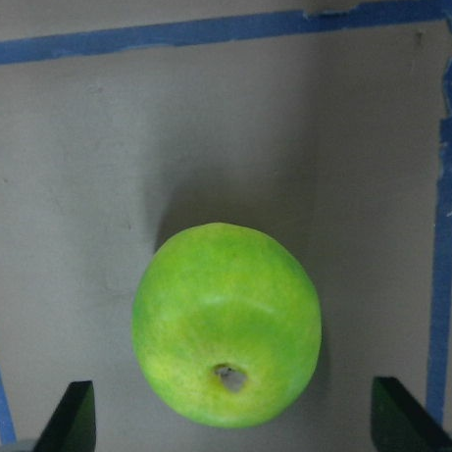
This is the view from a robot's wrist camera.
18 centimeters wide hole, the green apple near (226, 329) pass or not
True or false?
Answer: true
